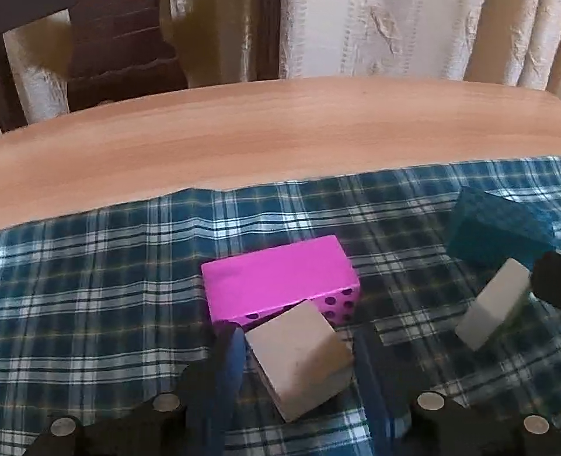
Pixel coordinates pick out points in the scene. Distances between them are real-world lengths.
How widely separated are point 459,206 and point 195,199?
0.481 feet

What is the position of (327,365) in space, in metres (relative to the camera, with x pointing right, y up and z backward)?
(0.016, -0.046, -0.114)

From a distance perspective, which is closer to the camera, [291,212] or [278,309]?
[278,309]

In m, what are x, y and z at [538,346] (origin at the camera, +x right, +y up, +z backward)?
(0.128, -0.059, -0.139)

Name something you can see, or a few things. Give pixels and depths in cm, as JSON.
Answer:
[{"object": "magenta block", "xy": [279, 288], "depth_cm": 13.5}, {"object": "tan wooden block", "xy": [300, 367], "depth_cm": 11.3}]

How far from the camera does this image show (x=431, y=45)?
51.7 cm

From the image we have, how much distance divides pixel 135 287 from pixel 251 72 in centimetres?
32.0

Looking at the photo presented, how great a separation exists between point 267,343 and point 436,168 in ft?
0.570

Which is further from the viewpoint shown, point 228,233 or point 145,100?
point 145,100

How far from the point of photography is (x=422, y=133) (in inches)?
10.92

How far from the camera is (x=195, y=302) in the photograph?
0.161 m

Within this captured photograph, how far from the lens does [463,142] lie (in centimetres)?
27.2

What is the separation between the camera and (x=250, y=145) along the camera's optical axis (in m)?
0.257

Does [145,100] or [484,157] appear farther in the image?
[145,100]

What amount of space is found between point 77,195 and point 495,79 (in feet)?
2.327

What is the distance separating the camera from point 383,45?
548 millimetres

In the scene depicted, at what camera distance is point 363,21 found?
41.5 cm

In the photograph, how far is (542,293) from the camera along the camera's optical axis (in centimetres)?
10.1
